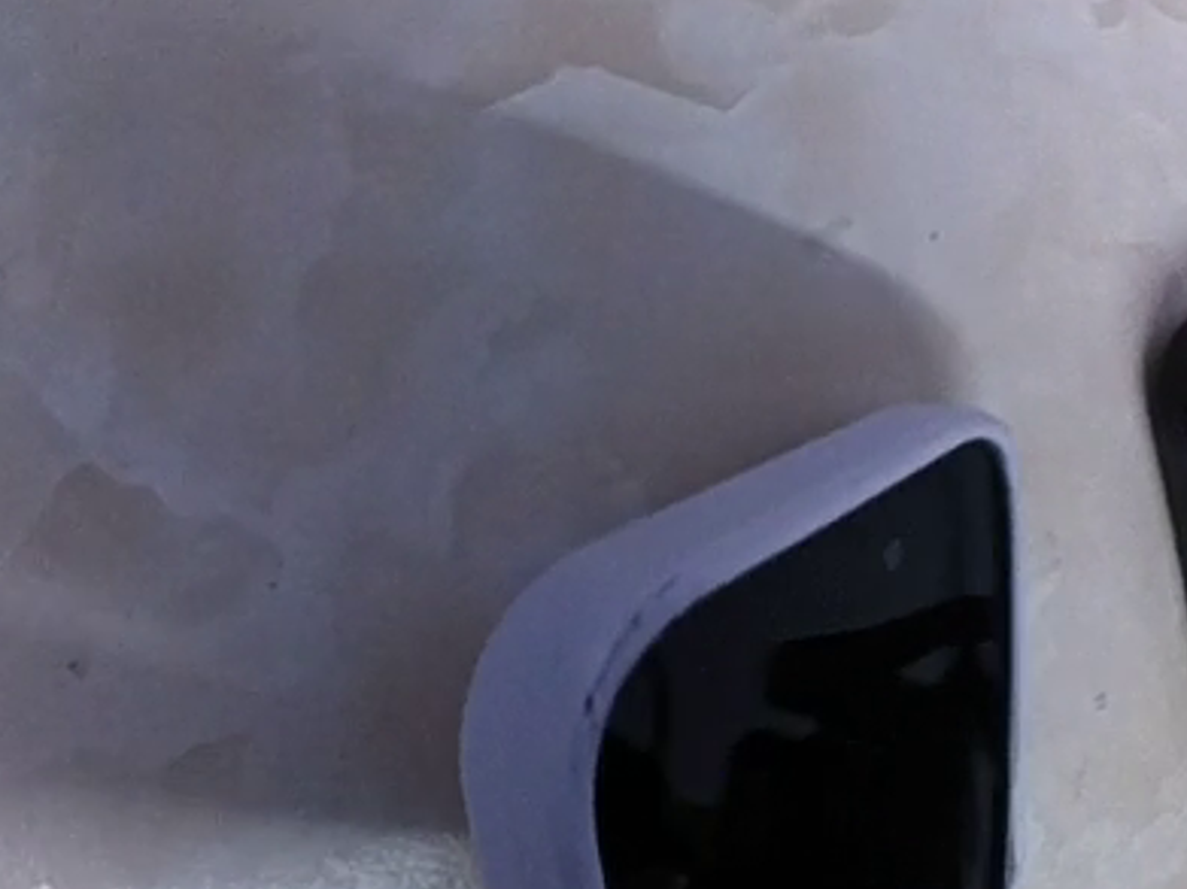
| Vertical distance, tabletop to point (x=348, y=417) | 0.0 centimetres. |
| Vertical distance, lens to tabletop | 10.3 centimetres. |
